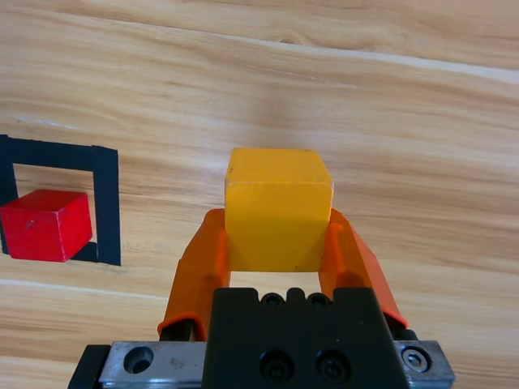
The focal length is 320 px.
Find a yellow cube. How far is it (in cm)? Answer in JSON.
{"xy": [278, 188], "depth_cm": 11.7}
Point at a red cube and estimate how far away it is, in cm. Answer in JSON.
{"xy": [45, 224], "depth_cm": 21.9}
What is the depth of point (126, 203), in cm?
25.4
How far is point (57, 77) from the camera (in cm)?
22.2
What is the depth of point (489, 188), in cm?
24.7
